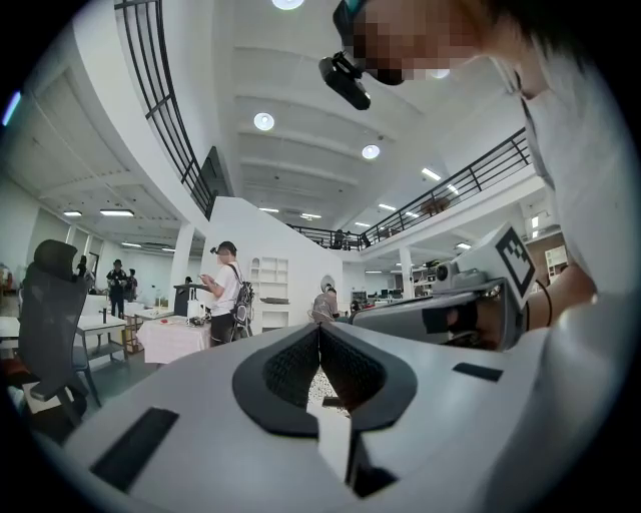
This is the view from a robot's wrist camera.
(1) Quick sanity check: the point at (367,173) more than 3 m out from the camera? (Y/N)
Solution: Y
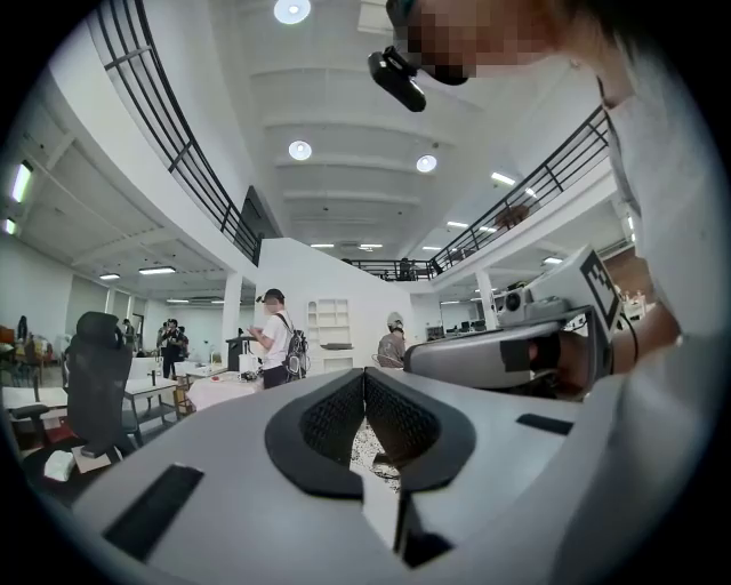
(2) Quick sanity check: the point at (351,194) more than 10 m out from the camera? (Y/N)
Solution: N
